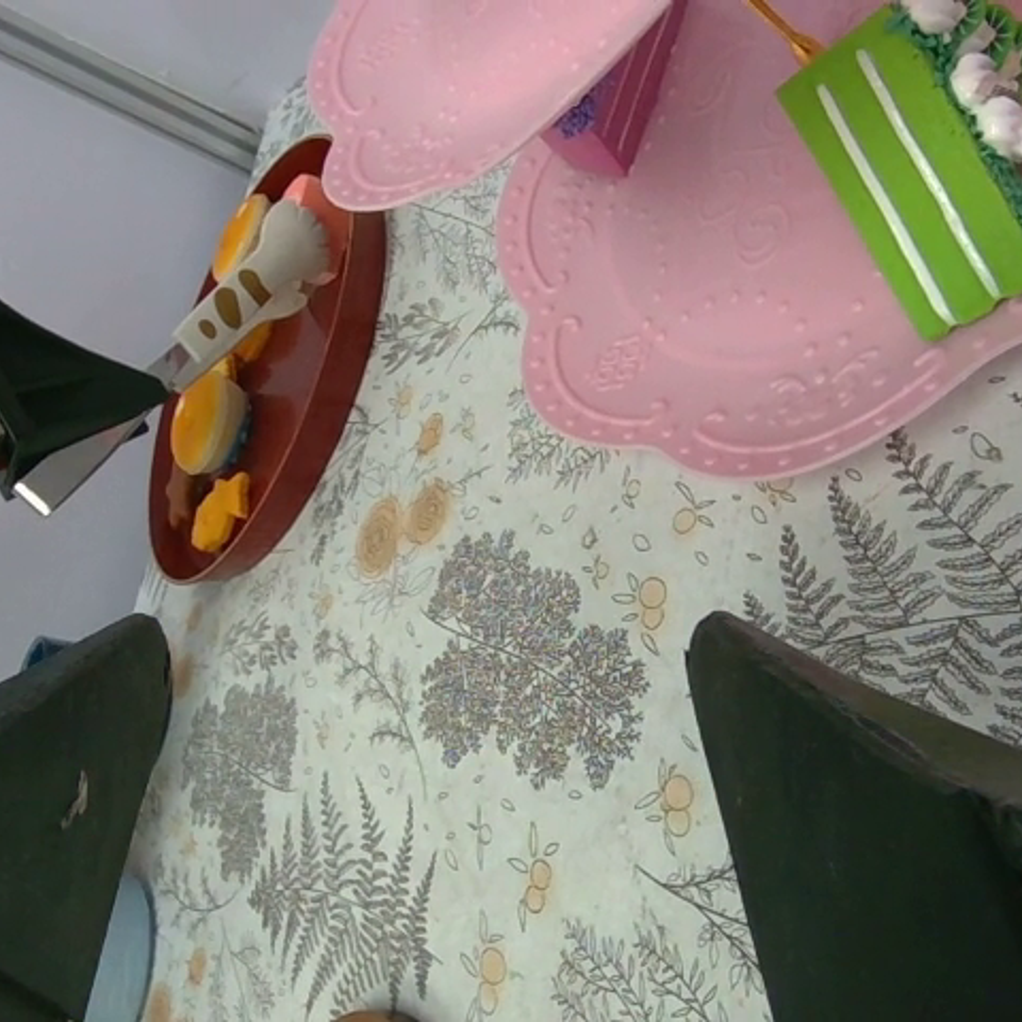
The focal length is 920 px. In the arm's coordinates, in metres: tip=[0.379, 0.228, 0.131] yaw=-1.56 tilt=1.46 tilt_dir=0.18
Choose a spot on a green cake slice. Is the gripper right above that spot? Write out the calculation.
Green cake slice: pixel (918, 169)
Going straight down, the gripper lands at: (876, 747)
Offset right in the picture ~ 0.061 m
Offset up in the picture ~ 0.110 m
Picture right, in the arm's axes = (cos(yaw), sin(yaw)) = (cos(-1.56), sin(-1.56)) = (0.011, -1.000)
Picture up, in the arm's axes = (-sin(yaw), cos(yaw)) = (1.000, 0.011)
Move = offset right * picture right + offset up * picture up = 0.061 * (0.011, -1.000) + 0.110 * (1.000, 0.011) = (0.111, -0.060) m
Goal = tip + move = (0.379, 0.228) + (0.111, -0.060) = (0.490, 0.168) m
Length of the move = sqrt(0.111**2 + (-0.060)**2) = 0.126 m
Lined up (within 0.02 m)? 0.126 >= 0.02, so no
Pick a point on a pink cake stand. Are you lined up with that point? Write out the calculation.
Pink cake stand: pixel (714, 320)
Going straight down, the gripper lands at: (876, 747)
Offset right in the picture ~ -0.017 m
Offset up in the picture ~ 0.136 m
Picture right, in the arm's axes = (cos(yaw), sin(yaw)) = (cos(-1.56), sin(-1.56)) = (0.011, -1.000)
Picture up, in the arm's axes = (-sin(yaw), cos(yaw)) = (1.000, 0.011)
Move = offset right * picture right + offset up * picture up = -0.017 * (0.011, -1.000) + 0.136 * (1.000, 0.011) = (0.136, 0.018) m
Goal = tip + move = (0.379, 0.228) + (0.136, 0.018) = (0.515, 0.246) m
Length of the move = sqrt(0.136**2 + 0.018**2) = 0.137 m
Lined up (within 0.02 m)? 0.137 >= 0.02, so no
